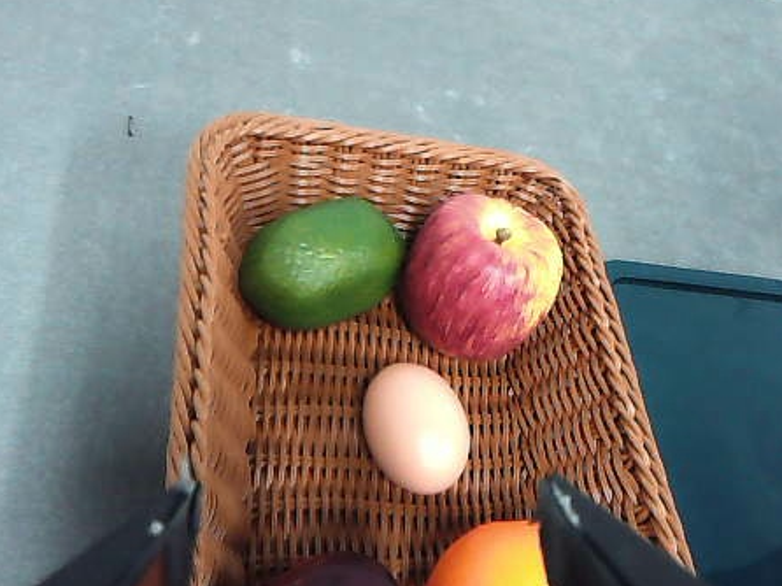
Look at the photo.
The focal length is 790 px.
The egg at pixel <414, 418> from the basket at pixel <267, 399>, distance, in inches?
They're about 2.7 inches apart.
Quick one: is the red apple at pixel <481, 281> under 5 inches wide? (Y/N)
Y.
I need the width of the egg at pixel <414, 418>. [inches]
I'd put it at 1.8 inches.
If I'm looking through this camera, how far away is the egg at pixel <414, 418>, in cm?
Estimated at 32.9 centimeters.
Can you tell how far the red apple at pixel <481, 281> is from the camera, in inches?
Around 13.5 inches.
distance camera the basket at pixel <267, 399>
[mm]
About 354 millimeters from the camera.
